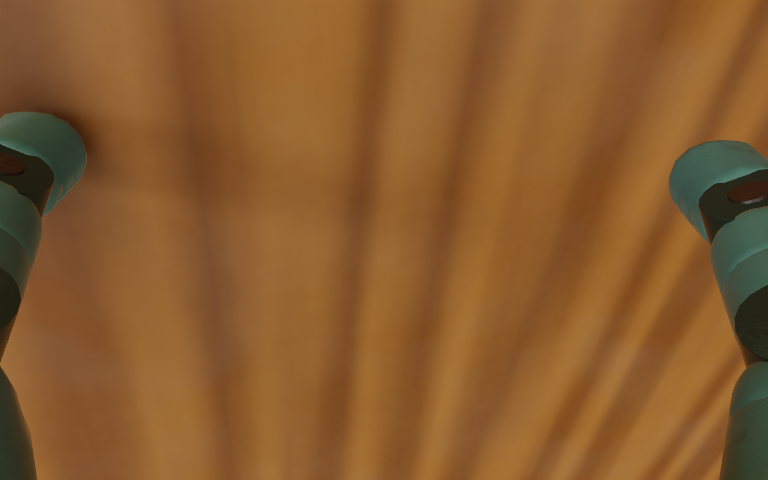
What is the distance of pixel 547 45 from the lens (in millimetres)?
142

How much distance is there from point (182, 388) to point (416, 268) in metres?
0.09

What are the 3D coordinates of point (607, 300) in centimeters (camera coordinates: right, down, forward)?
(9.1, 2.5, 21.1)

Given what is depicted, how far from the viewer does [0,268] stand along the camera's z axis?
74 mm

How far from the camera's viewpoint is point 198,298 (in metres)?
0.16

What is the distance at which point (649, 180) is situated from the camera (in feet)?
0.59

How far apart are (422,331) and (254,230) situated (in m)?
0.08

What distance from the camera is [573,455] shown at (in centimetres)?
27.9

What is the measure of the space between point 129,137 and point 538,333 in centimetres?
16.4

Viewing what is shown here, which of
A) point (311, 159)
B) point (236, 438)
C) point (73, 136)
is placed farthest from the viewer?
point (236, 438)

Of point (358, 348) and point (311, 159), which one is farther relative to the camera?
point (358, 348)

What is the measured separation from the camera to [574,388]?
0.793ft

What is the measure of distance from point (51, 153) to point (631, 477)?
0.34 metres

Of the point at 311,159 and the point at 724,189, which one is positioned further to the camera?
the point at 311,159

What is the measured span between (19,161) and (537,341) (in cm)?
18.6

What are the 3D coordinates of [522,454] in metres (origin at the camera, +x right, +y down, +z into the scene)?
(0.071, 0.109, 0.264)

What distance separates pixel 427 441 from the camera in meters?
0.23

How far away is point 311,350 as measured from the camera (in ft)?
0.60

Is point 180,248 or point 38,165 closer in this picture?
point 38,165

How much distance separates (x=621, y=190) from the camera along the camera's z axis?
17.9cm

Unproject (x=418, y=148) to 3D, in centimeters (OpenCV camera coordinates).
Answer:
(1.0, -2.6, 14.9)

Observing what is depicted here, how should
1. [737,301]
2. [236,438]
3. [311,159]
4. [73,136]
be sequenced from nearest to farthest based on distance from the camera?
[737,301] → [73,136] → [311,159] → [236,438]

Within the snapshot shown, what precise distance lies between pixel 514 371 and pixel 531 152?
10.4 centimetres
